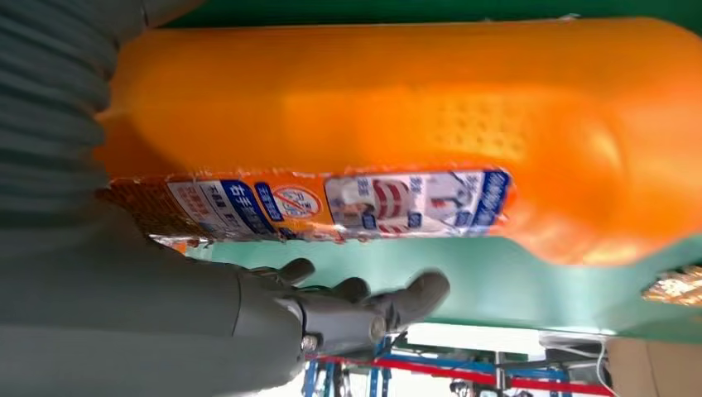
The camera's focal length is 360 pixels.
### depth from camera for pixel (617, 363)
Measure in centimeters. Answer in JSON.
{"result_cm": 68.9}

